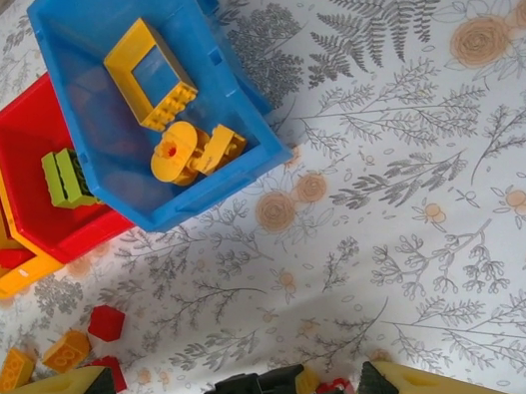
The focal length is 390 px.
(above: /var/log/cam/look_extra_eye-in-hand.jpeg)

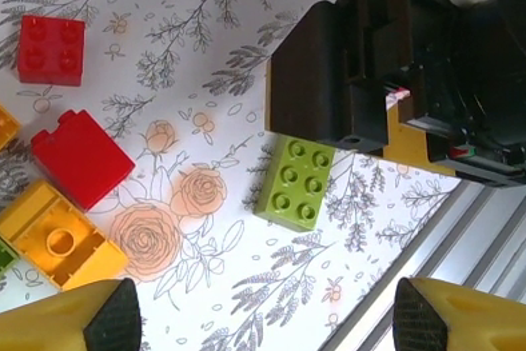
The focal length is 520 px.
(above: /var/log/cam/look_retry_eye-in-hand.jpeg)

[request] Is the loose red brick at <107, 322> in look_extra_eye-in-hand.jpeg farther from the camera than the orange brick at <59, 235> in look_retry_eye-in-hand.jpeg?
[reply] Yes
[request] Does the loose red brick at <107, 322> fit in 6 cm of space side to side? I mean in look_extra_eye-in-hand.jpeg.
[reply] Yes
